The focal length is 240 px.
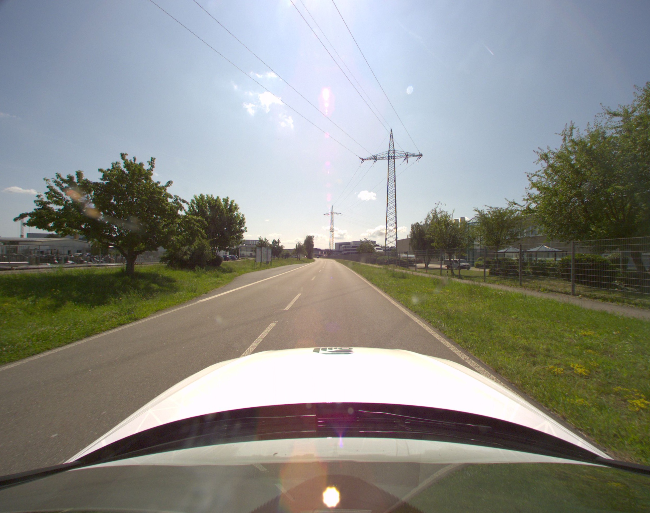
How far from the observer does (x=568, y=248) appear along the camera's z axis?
30.5ft

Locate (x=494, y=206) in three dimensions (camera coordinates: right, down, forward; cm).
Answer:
(1061, -309, 1567)

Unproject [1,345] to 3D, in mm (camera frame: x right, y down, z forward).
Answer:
(-5227, 1422, 3877)

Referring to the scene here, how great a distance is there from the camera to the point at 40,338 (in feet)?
14.3

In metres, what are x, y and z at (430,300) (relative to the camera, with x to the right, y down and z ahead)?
(3.29, 1.46, 7.88)

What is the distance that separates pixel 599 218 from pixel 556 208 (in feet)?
5.65

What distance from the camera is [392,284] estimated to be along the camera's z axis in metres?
12.3

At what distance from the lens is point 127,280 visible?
10799mm

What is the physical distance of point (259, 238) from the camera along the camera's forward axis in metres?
54.7

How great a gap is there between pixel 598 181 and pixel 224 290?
16114 millimetres

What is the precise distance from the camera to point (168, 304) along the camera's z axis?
782 cm

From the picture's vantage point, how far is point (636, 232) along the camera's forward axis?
27.8 feet

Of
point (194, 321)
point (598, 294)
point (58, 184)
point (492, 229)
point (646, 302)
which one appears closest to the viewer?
point (194, 321)

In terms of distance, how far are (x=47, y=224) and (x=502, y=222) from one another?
2207 cm

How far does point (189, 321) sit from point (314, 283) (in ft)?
27.5

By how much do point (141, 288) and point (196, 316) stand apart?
614 centimetres

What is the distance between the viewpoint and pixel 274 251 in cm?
7055

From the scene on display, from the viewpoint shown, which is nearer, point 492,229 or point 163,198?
point 163,198

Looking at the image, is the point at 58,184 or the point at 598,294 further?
the point at 58,184

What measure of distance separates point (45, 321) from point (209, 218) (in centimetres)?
1983

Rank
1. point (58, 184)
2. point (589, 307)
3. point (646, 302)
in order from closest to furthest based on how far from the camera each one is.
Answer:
point (589, 307) < point (646, 302) < point (58, 184)

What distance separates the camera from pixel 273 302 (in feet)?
26.6

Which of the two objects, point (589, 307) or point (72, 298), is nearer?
point (589, 307)
